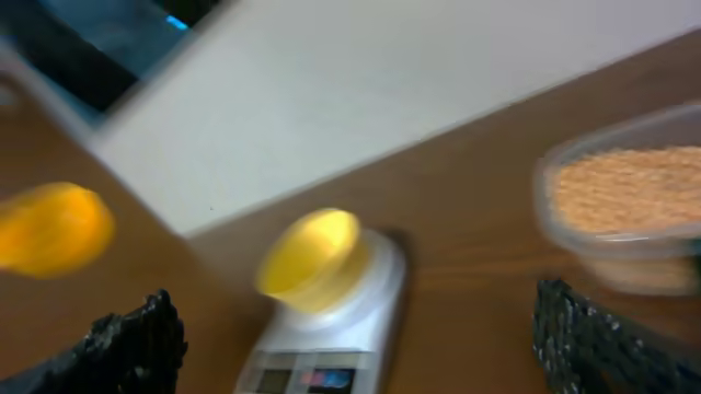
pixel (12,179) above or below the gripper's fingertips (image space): Above.
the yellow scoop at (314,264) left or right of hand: Left.
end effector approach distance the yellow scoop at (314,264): 27.5 cm.
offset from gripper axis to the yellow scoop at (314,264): 4.0 cm to the left; 17.7 cm down.
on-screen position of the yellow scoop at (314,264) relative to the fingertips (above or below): Above.
